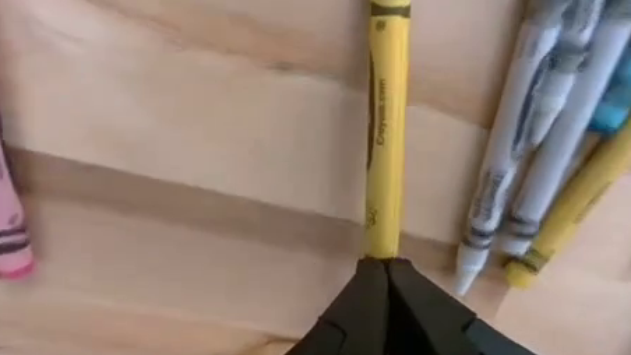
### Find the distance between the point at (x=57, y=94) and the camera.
around 10.8 cm

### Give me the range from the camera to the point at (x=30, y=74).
around 10.6 cm

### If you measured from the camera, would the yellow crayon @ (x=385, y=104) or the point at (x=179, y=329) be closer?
the yellow crayon @ (x=385, y=104)

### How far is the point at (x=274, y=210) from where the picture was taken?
around 12.4 cm

